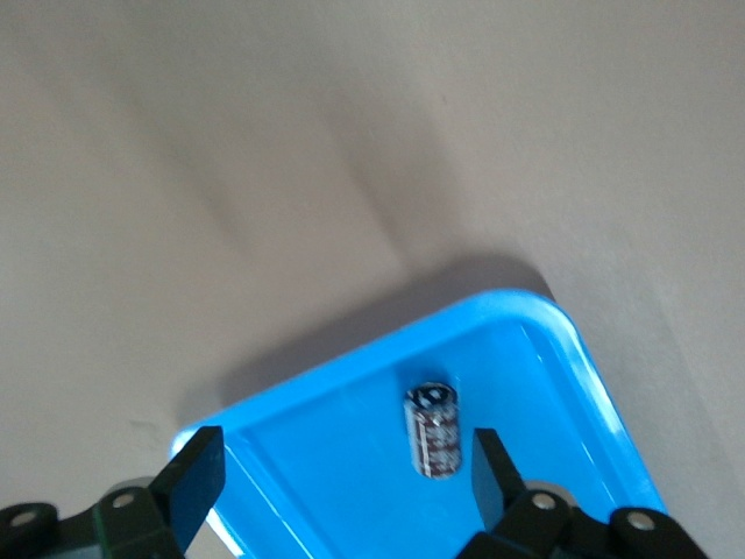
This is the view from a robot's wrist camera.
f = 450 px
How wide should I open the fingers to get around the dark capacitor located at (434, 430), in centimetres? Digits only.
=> 2.8
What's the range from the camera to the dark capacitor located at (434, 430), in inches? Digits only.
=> 9.7
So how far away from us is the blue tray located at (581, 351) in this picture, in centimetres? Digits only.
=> 21.5
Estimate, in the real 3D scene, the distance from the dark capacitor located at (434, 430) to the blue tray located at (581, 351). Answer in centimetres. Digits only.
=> 8.7
